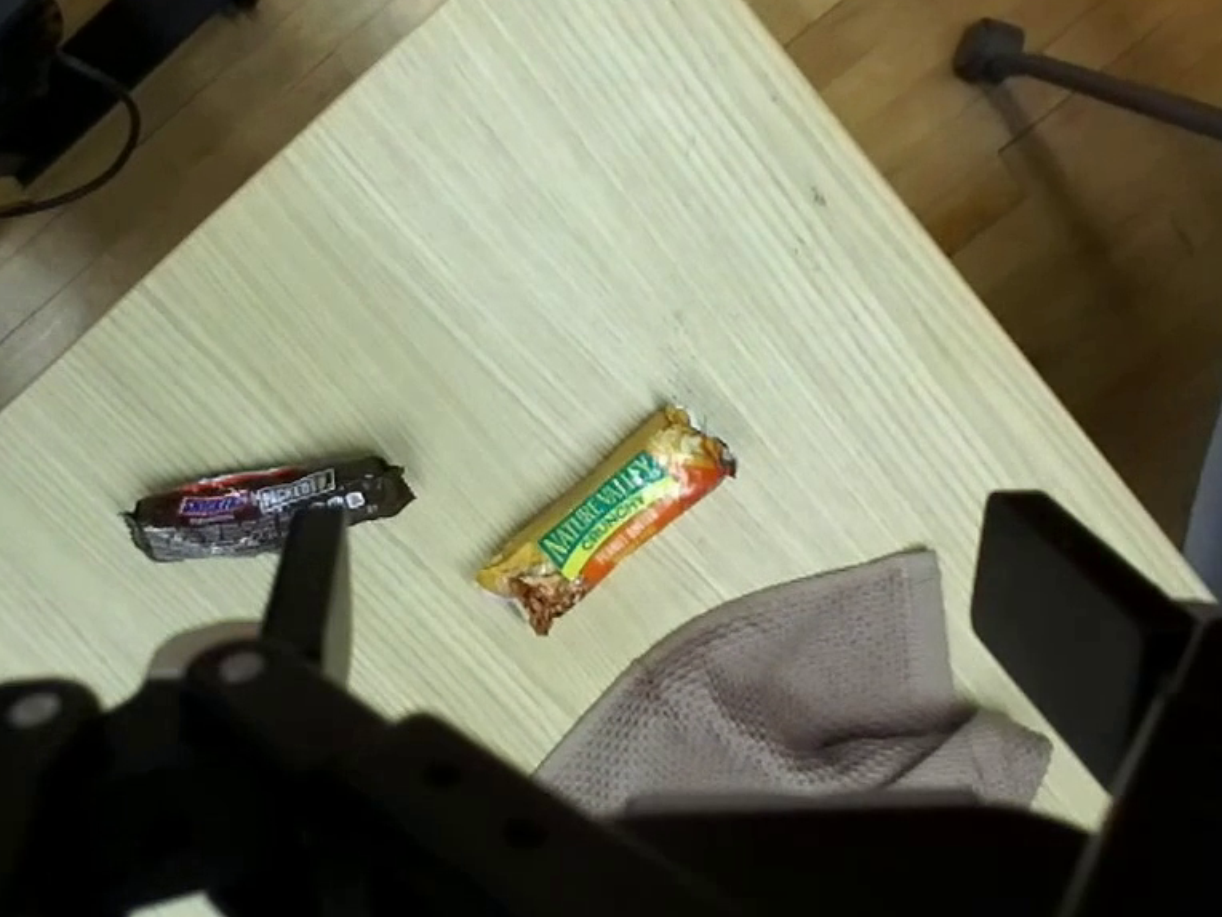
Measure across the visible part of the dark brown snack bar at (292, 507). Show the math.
Actual size ~ 12.7 cm
Opposite edges: (128, 528), (412, 492)
Size in the image = sqrt((412 - 128)**2 + (528 - 492)**2) = 286 px
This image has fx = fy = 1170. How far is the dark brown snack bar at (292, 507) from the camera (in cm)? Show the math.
Distance = focal length * actual size / size in the image = 1170 * 12.7 / 286 = 52.0 cm
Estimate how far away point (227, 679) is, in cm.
11.0
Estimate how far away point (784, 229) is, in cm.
53.2
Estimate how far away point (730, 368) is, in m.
0.545
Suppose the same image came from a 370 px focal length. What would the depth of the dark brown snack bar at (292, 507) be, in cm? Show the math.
Distance = focal length * actual size / size in the image = 370 * 12.7 / 286 = 16.4 cm
